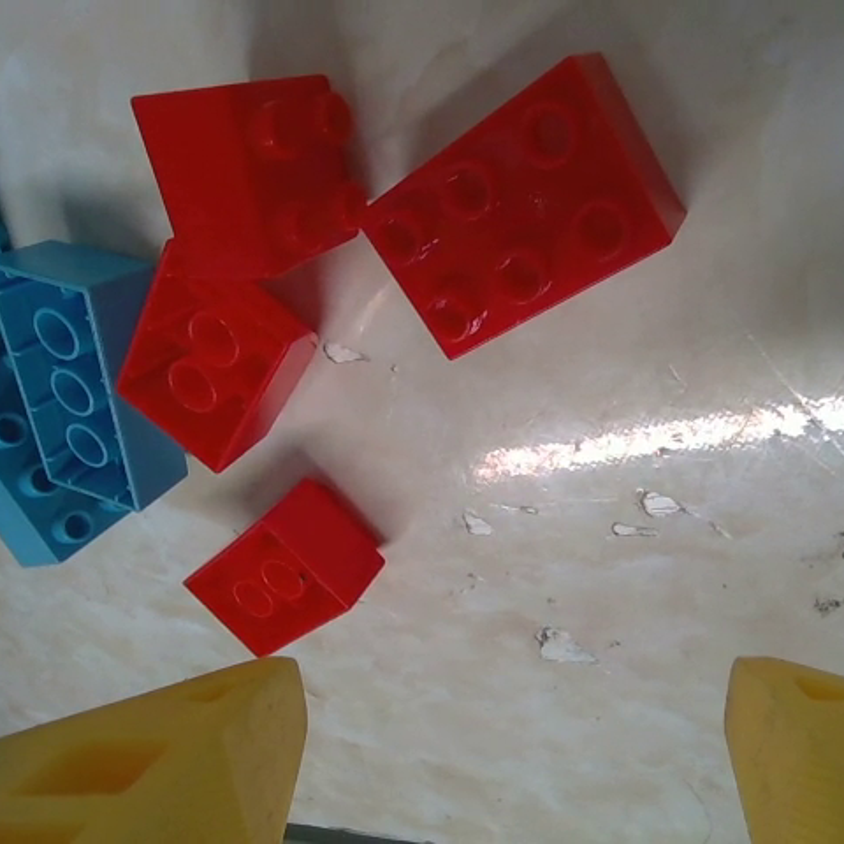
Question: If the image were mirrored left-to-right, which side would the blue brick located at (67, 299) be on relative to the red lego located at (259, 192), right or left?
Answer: right

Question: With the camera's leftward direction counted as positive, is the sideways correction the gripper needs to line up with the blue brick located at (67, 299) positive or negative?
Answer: positive

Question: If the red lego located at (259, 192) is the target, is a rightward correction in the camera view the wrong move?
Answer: yes

